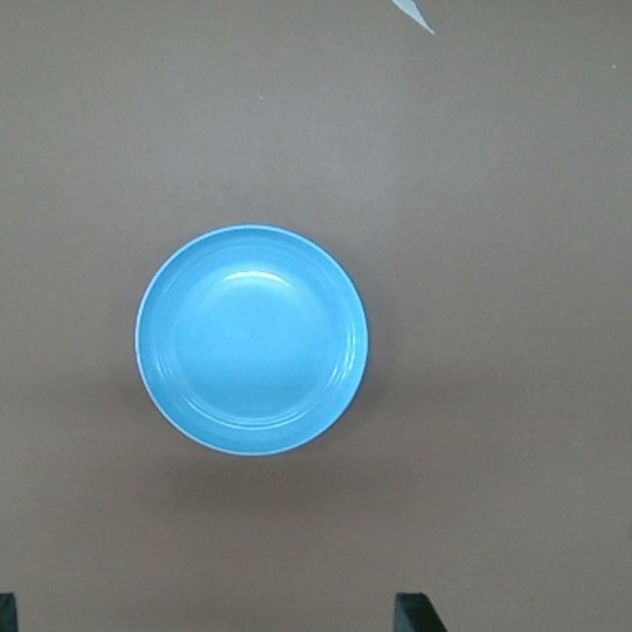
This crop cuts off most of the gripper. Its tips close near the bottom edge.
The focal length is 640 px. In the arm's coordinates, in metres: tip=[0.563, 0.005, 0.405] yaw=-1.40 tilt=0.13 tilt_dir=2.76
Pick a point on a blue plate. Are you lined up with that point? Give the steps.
Blue plate: at (251, 325)
Spot straight below the gripper: (268, 344)
Gap right in the image: about -0.015 m
Gap up in the image: about 0.016 m
Image right, in the arm's axes = (cos(yaw), sin(yaw)) = (cos(-1.40), sin(-1.40)) = (0.170, -0.985)
Image up, in the arm's axes = (-sin(yaw), cos(yaw)) = (0.985, 0.170)
Move = gap right * image right + gap up * image up = -0.015 * (0.170, -0.985) + 0.016 * (0.985, 0.170) = (0.013, 0.017) m
Goal = tip + move = (0.563, 0.005) + (0.013, 0.017) = (0.576, 0.022) m
Distance to move = sqrt(0.013^2 + 0.017^2) = 0.021 m
Lined up (within 0.02 m)? 0.021 >= 0.02, so no
